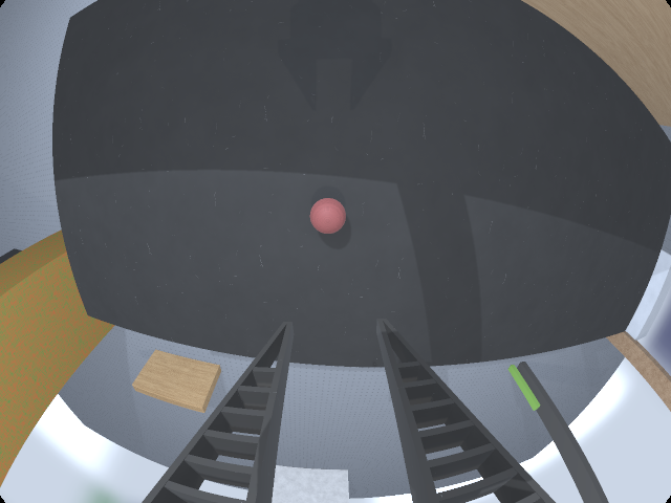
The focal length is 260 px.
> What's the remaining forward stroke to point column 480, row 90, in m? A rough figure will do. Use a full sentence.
Point column 480, row 90 lies ahead of the gripper tips, along the gripper axis, by 0.23 metres.
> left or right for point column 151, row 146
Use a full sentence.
Horizontally, point column 151, row 146 is offset from the gripper to the left.
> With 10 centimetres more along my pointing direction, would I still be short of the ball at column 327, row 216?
yes
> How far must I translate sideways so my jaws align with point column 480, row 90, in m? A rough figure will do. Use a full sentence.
Measured sideways from the fingers, the position of point column 480, row 90 is 0.20 metres to the right.
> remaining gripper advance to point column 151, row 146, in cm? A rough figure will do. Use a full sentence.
Counting only the direction the gripper points, point column 151, row 146 is ahead of the jaw tips by 23 centimetres.
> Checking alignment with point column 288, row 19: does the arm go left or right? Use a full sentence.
With respect to the fingers, point column 288, row 19 is located on the left.
